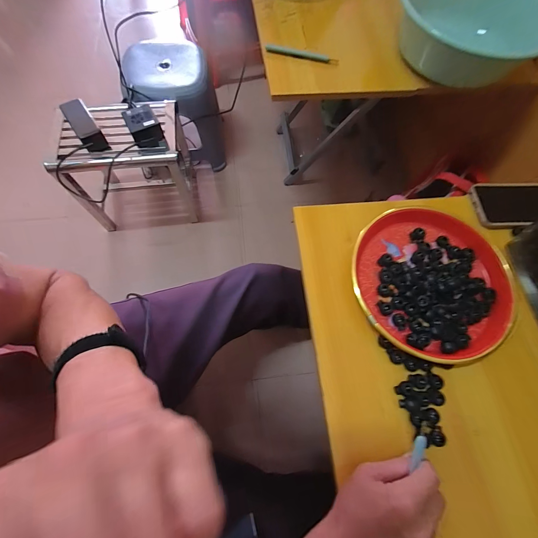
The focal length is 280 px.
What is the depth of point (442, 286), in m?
0.373
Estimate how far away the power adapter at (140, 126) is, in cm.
70.9
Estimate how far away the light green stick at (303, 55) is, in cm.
57.4
